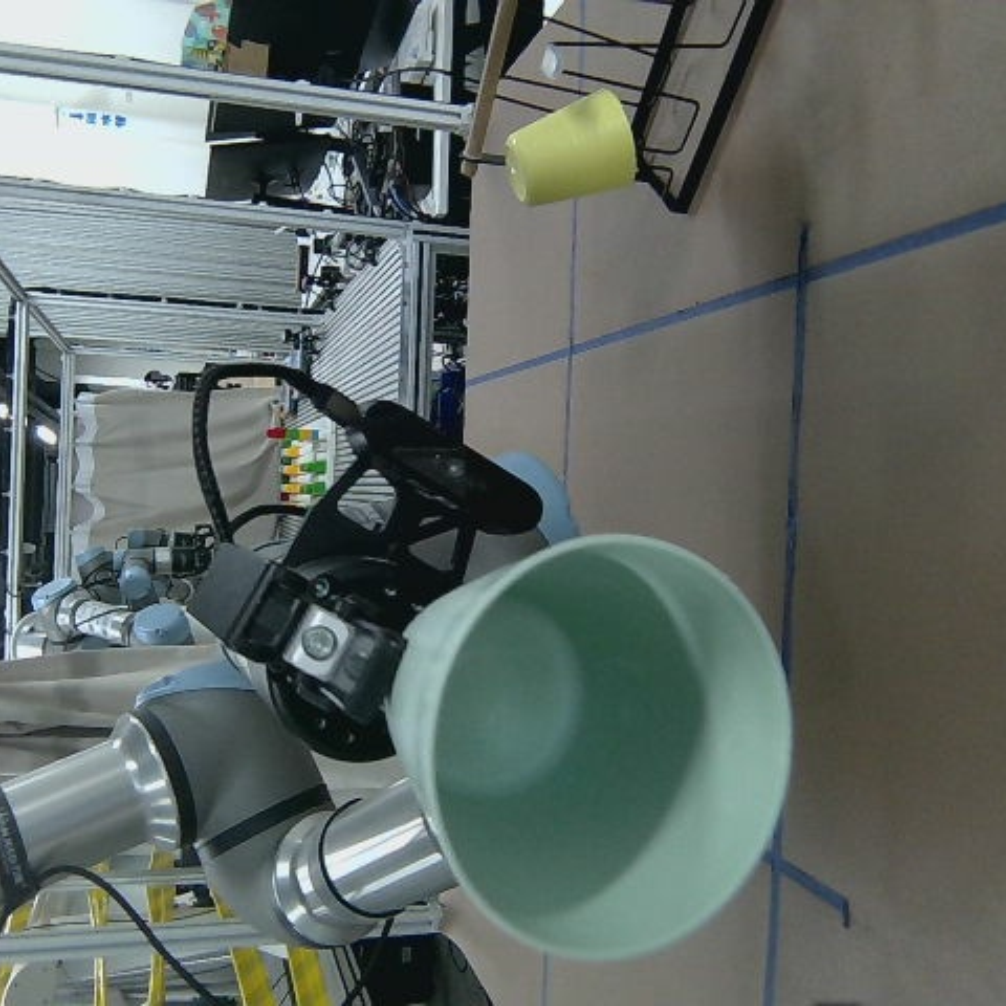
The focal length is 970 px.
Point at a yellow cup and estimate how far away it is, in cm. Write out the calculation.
Pixel: (575, 151)
Opposite edges: (508, 166), (632, 132)
Size in the image = sqrt((632 - 508)**2 + (166 - 132)**2) = 129 px
Physical size ~ 9.5 cm
Depth = focal length * physical size / size in the image = 970 * 9.5 / 129 = 71.4 cm
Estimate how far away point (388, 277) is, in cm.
220.1
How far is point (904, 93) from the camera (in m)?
0.565
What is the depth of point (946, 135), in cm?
53.1
